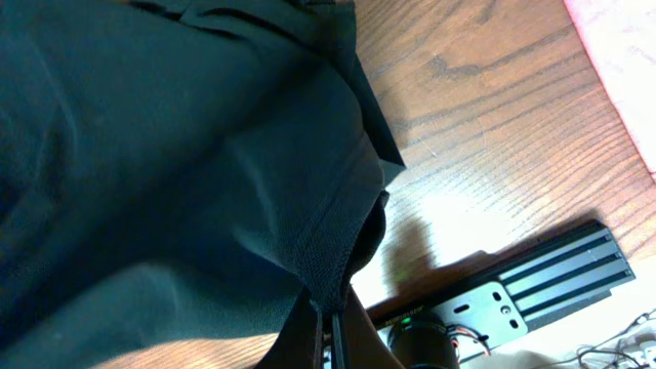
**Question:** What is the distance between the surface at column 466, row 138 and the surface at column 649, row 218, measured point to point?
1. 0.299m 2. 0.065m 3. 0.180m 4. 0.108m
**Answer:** 3.

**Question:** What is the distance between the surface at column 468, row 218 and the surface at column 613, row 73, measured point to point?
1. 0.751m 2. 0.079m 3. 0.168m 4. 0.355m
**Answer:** 3.

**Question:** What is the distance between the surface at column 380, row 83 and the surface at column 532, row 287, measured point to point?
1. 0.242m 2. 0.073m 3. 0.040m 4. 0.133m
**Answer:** 1.

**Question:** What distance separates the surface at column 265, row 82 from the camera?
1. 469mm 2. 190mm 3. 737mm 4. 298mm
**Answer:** 4.

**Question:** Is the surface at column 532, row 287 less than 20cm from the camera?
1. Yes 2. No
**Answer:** 2.

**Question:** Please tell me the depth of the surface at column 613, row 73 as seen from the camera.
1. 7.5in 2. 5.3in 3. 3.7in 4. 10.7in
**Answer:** 4.

